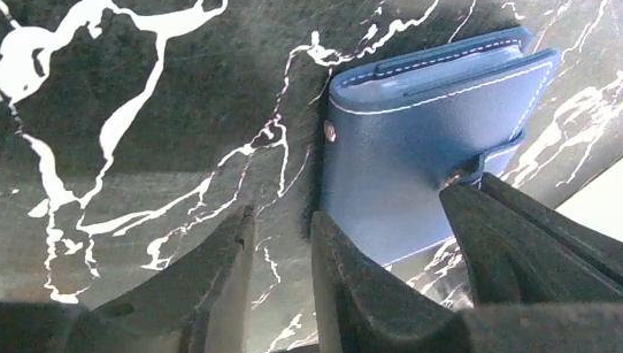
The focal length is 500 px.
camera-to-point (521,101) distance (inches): 7
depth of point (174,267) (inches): 4
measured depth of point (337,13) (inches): 5
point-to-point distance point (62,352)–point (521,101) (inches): 7
